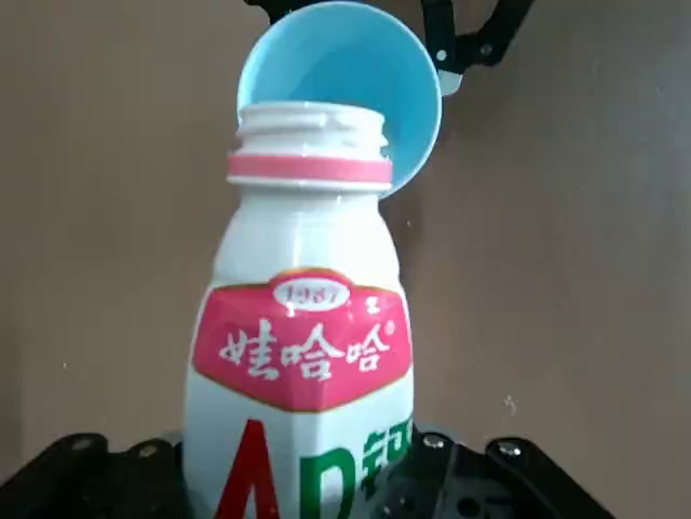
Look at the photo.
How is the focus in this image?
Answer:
Slightly soft, but the label is readable.
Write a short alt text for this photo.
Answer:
A white bottle with a pink label is held by a black gripper, with a light blue cup behind it on a brown surface.
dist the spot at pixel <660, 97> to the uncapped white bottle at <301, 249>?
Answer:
Between the spot at pixel <660, 97> and the uncapped white bottle at <301, 249>, the distance is 0.261 metres.
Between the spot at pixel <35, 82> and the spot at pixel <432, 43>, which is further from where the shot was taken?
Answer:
Of the spot at pixel <432, 43> and the spot at pixel <35, 82>, the more distant from the viewpoint is the spot at pixel <35, 82>.
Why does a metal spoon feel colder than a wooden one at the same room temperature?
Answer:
Metal conducts heat away from your hand faster than wood does.
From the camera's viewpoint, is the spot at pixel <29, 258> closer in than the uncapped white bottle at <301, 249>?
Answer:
No
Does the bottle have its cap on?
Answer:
No, the cap is off and the threaded neck is exposed.
